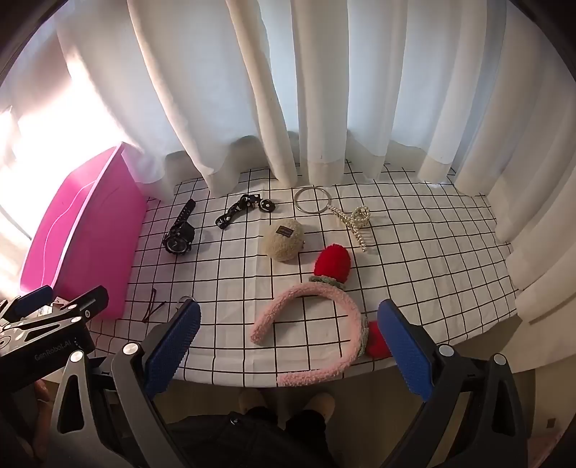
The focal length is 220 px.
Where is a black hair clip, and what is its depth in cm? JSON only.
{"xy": [248, 200], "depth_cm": 42.9}
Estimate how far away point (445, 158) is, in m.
0.376
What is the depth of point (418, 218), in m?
0.400
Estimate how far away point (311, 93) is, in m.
0.280
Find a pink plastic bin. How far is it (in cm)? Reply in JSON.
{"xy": [107, 205], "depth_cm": 30.4}
